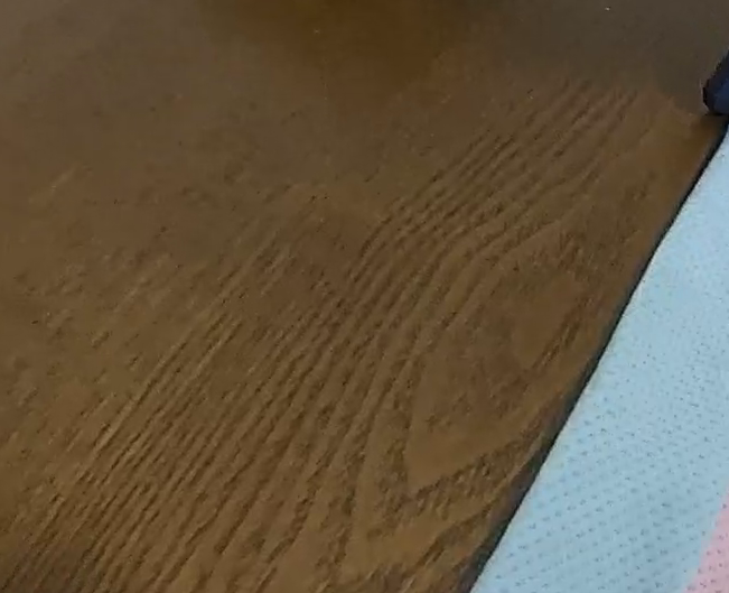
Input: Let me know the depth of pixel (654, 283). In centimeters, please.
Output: Looks like 20.9 cm.
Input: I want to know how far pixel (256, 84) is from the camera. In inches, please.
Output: I'd estimate 10.7 in.
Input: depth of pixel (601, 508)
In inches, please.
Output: Depth: 6.9 in.
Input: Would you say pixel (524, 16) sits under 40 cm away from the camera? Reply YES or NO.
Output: YES.
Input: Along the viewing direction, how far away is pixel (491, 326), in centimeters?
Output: It's roughly 20.9 cm from the lens.
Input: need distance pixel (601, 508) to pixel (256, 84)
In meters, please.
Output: Somewhere around 0.176 m.
